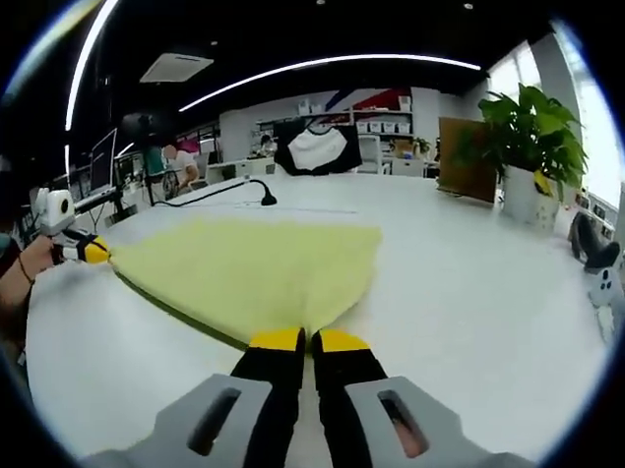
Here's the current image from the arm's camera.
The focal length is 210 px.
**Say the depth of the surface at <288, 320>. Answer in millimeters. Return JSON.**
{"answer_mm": 131}

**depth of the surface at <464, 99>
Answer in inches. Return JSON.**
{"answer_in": 122.2}

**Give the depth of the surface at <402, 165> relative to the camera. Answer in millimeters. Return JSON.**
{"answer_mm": 2457}

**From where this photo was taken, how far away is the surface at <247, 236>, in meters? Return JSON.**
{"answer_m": 0.286}

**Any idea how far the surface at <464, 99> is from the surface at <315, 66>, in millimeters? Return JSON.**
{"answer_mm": 3544}

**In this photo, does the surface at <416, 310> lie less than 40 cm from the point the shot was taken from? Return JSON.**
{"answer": true}

